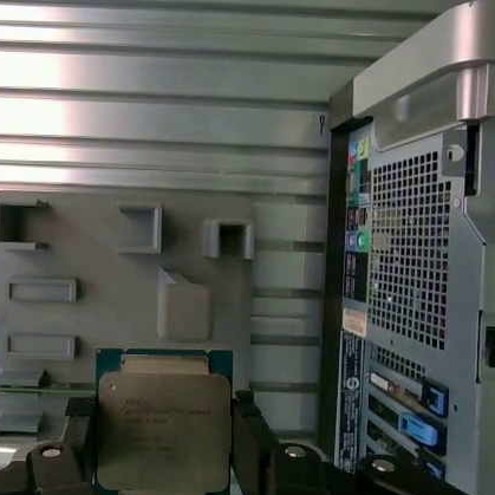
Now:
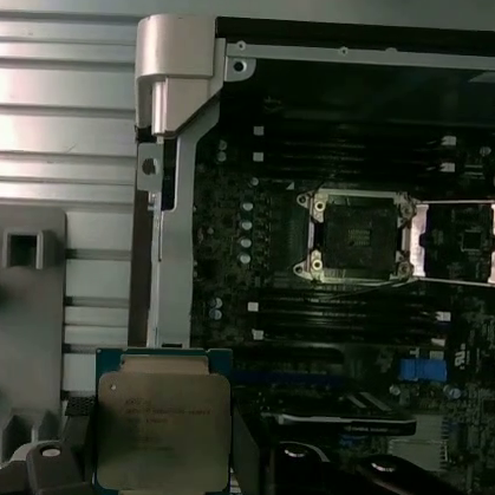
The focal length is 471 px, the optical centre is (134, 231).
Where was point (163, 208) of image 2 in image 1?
[467, 193]
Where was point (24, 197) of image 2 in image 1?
[205, 188]
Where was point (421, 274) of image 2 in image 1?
out of view
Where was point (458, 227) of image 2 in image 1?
out of view
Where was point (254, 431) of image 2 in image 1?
on the gripper
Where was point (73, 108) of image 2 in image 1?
[259, 99]
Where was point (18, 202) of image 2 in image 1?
[204, 193]
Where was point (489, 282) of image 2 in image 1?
out of view
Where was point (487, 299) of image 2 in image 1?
out of view
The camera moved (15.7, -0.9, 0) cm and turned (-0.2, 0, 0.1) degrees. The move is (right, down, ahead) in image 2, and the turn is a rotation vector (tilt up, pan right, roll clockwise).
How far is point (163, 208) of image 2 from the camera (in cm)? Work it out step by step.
In image 1: (467, 193)
Lens distortion: too large to triangulate
Estimated depth: about 24.0 cm
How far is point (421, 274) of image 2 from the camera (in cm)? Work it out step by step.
In image 1: out of view, so can't triangulate
Estimated depth: about 36.0 cm
